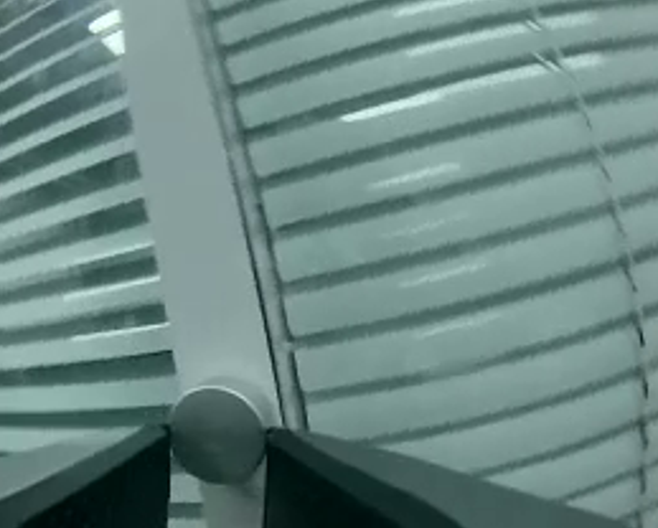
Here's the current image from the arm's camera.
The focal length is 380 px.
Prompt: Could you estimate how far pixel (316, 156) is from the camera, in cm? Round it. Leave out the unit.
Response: 15

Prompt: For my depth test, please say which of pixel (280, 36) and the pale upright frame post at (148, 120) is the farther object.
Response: pixel (280, 36)

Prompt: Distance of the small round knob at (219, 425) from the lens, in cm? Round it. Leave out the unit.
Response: 10

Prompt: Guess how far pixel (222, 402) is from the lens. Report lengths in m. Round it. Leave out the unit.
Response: 0.10

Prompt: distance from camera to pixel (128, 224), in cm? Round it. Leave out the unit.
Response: 15

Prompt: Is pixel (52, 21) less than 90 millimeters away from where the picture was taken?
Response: Nope

